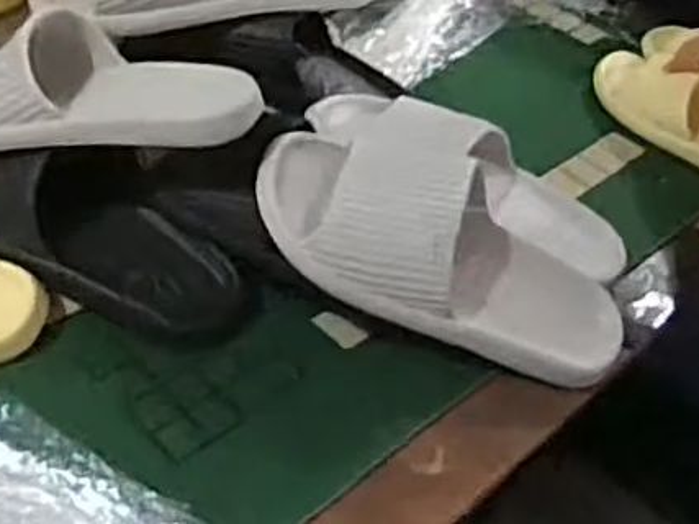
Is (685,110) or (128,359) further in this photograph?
(685,110)

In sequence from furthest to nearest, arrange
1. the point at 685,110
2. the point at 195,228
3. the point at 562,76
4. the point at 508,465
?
the point at 562,76 > the point at 685,110 > the point at 195,228 > the point at 508,465

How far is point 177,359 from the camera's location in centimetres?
70.8

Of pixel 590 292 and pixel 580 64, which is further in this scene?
pixel 580 64

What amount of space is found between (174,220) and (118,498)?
22.3cm

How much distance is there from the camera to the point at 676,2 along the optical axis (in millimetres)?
1172

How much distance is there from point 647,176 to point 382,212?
1.192 feet

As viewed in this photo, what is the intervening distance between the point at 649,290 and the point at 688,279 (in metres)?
0.225

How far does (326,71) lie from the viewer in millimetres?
918

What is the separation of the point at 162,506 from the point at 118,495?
2.8cm

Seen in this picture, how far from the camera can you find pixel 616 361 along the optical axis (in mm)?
744

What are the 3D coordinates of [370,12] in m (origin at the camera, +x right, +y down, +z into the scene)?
(0.024, -0.280, 1.101)

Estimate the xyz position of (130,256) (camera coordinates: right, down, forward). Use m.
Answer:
(-0.162, -0.004, 0.733)

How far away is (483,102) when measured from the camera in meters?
1.021

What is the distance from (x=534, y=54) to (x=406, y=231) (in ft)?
1.582

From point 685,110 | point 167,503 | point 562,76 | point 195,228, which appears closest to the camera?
point 167,503

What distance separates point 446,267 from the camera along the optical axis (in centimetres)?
69.2

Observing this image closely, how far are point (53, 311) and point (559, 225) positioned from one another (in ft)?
1.376

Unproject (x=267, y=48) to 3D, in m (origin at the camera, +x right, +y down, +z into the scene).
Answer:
(-0.069, -0.180, 0.829)

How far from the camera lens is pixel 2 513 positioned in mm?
588

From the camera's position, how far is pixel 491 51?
1083 millimetres

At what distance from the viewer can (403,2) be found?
43.85 inches

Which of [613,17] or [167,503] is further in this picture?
[613,17]
